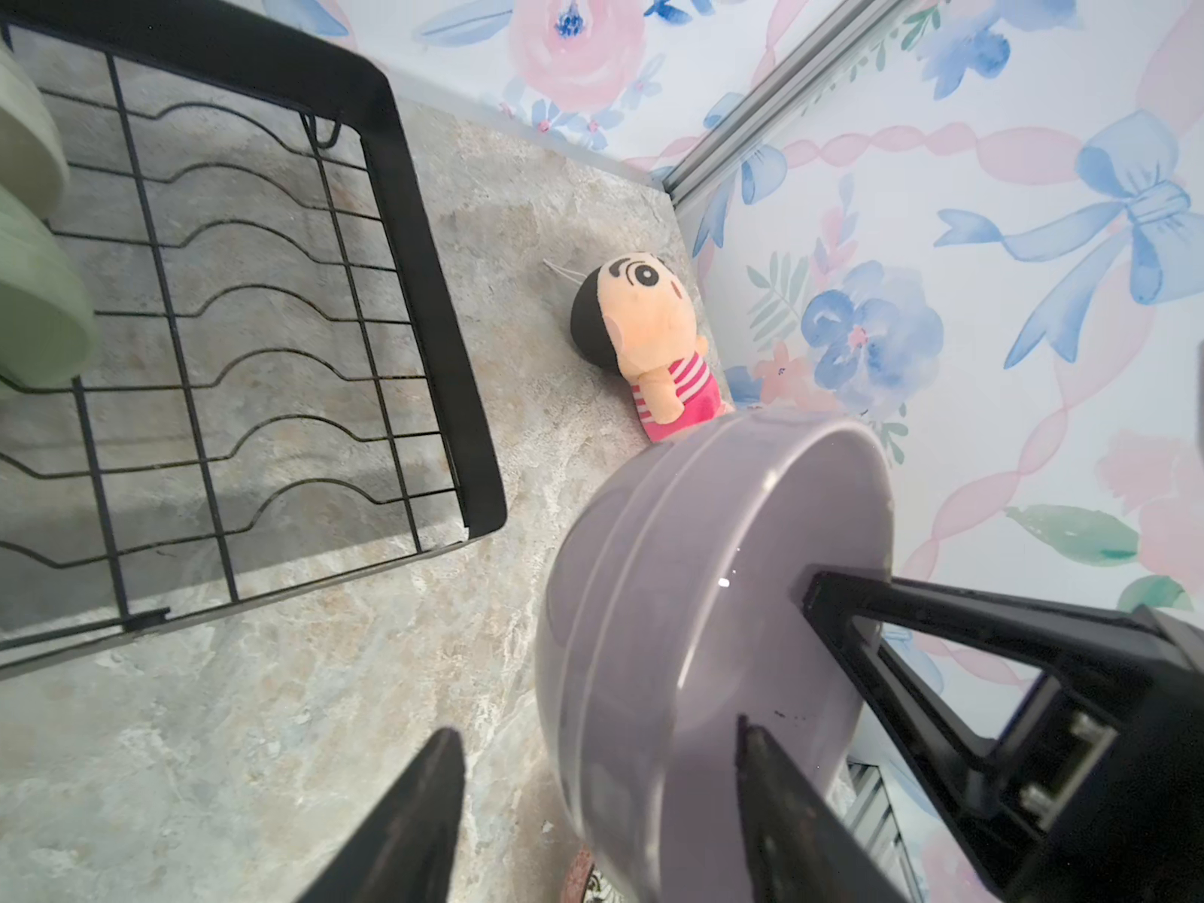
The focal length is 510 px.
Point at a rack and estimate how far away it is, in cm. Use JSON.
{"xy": [371, 434], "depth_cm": 31.5}
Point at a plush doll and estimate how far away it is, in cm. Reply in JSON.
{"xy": [632, 314], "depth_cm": 40.0}
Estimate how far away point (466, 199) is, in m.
0.419
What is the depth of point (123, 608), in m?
0.225
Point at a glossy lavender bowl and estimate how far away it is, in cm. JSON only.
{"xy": [677, 641], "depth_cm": 9.1}
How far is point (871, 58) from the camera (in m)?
0.523
